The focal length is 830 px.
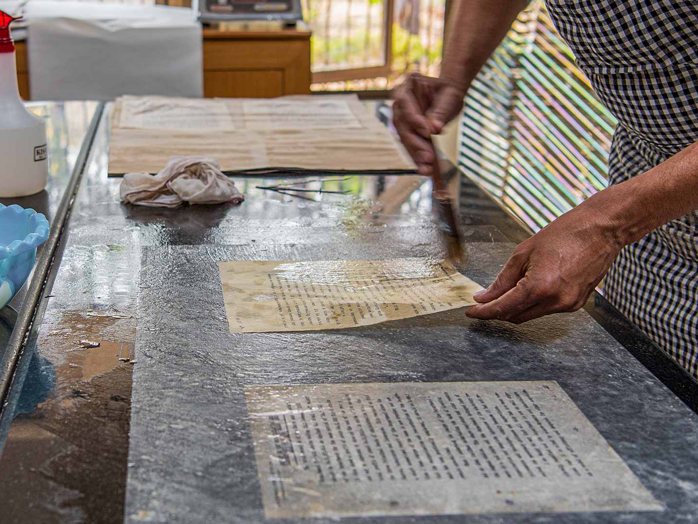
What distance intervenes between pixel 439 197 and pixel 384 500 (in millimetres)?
567

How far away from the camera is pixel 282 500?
0.55m

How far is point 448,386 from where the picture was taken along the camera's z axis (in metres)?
0.72

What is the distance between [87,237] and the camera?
1.06 m

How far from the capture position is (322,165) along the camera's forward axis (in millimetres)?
1434

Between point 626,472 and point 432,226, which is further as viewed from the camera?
point 432,226

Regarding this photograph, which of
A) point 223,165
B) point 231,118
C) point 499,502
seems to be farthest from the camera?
point 231,118

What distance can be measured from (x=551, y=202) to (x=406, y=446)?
1894 mm

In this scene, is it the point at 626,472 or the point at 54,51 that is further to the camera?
the point at 54,51

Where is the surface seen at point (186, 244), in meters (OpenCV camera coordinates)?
(-0.21, -0.02, 1.05)

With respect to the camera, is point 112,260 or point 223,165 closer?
point 112,260

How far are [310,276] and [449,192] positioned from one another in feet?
1.30

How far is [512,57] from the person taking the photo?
2745 mm

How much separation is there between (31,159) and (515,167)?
1.68 m

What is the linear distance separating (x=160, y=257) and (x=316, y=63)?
3540 mm

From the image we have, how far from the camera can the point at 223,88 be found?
105 inches

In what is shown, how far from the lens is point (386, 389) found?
705 mm

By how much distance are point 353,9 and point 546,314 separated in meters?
3.73

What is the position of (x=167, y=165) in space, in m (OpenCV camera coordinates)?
(-0.27, -0.15, 1.25)

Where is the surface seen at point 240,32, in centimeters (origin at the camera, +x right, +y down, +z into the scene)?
(-34, -72, 259)

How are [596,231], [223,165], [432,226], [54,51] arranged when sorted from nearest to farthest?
[596,231]
[432,226]
[223,165]
[54,51]

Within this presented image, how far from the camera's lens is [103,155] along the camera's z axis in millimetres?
1469

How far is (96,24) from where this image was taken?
8.02 ft
